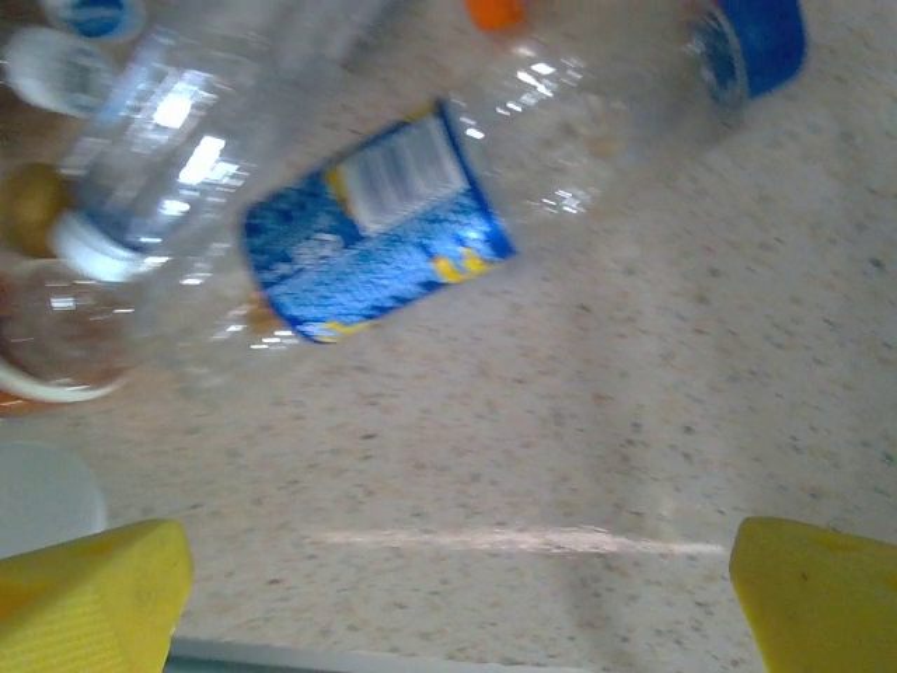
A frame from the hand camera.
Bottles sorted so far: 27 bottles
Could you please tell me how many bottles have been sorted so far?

So far, 27 bottles have been sorted.

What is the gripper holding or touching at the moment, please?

Nothing that can be seen.

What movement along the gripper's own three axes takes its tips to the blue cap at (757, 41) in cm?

right by 8.2 cm, then up by 8.0 cm, then forward by 10.1 cm

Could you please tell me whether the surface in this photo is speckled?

Yes, the surface has small speckles all over it.

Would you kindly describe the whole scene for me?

Several clear plastic bottles and other items are gathered toward the upper left of a pale, speckled surface, and one bottle has a blue label with yellow details and a barcode. Two yellow gripper fingers reach in from the lower corners, with open surface between them. The picture is somewhat blurry.

